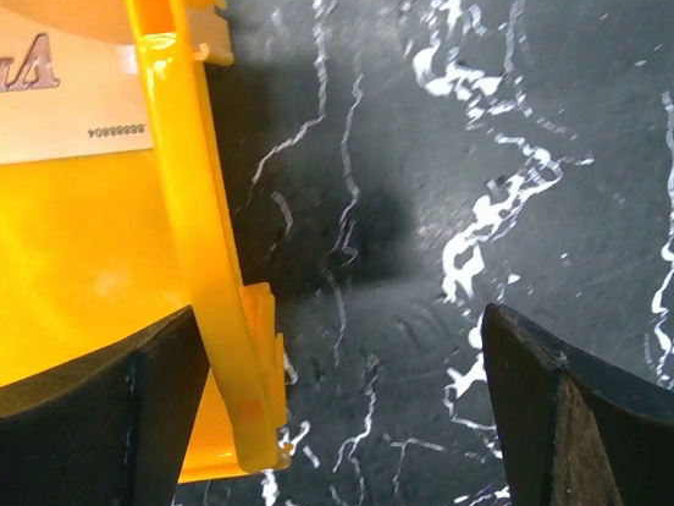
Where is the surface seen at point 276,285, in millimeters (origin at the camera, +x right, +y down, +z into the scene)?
(-22, 12, 200)

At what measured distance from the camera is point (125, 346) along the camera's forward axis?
0.110m

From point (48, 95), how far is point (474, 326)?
0.172 m

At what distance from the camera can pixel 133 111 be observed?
17.6 centimetres

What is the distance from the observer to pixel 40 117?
0.573ft

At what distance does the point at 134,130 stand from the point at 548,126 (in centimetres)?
14.4

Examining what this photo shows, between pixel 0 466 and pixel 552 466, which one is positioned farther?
pixel 552 466

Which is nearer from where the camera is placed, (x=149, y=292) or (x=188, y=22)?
(x=188, y=22)

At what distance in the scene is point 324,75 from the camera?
17.8 cm

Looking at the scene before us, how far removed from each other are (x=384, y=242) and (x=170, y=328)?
96 mm

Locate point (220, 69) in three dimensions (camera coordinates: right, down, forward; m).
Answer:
(-0.038, -0.060, 0.176)

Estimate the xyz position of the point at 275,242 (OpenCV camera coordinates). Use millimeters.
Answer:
(-22, -4, 195)

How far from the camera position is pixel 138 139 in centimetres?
17.9

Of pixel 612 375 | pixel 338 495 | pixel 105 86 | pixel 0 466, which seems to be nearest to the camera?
pixel 0 466

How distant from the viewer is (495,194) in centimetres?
19.5

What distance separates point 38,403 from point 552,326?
19.0 cm

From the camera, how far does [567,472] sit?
0.084 m

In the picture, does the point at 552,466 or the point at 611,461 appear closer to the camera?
the point at 611,461

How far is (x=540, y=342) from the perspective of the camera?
10.6 centimetres

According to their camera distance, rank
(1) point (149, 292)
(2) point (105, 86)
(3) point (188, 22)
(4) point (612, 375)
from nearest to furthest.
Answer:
(4) point (612, 375)
(3) point (188, 22)
(2) point (105, 86)
(1) point (149, 292)

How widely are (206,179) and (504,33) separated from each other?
122mm

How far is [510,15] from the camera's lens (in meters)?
0.175

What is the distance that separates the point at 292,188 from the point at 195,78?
0.265 ft
